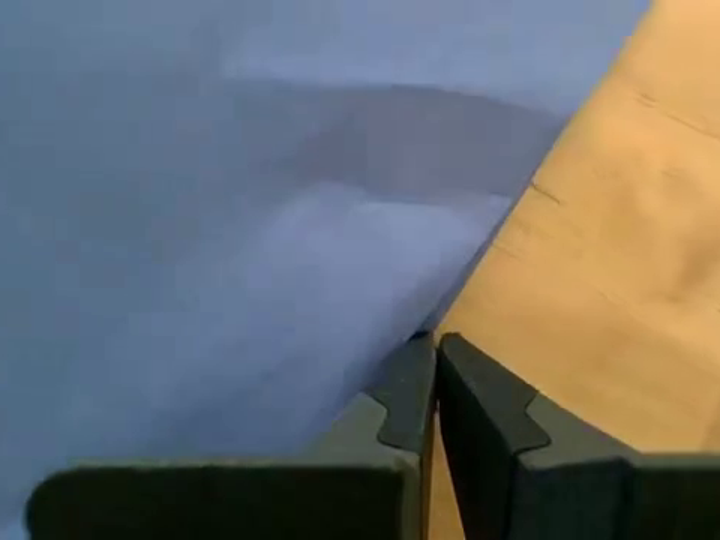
**Question:** Distance, the surface at (134, 155) to the surface at (395, 83)?
a) 0.098 m
b) 0.063 m
c) 0.151 m
d) 0.234 m
**Answer:** b

**Question:** Length of the straight line joining the surface at (147, 233) and the surface at (455, 413)?
a) 0.169 m
b) 0.080 m
**Answer:** b

**Question:** Between the surface at (275, 429) and the surface at (0, 50), what's the distance?
a) 0.106 m
b) 0.040 m
c) 0.065 m
**Answer:** a

